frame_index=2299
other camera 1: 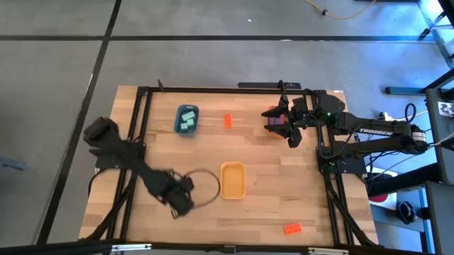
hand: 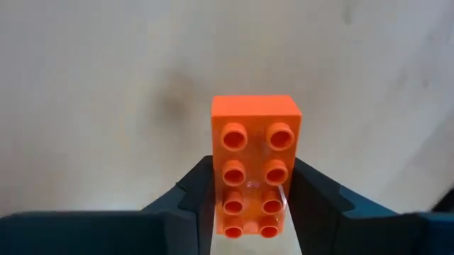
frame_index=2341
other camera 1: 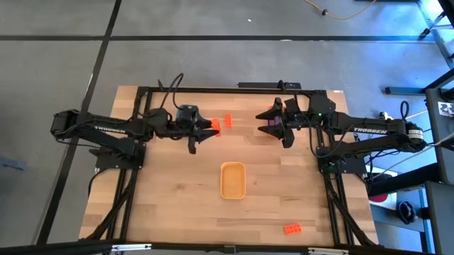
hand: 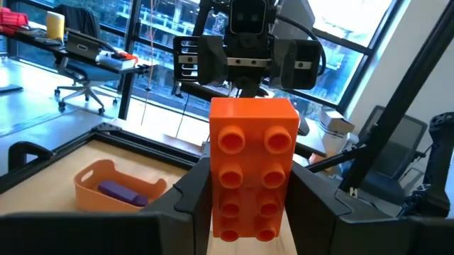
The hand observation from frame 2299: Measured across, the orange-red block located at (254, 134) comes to 1.2 in.
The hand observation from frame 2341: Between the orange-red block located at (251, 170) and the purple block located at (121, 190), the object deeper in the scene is the purple block.
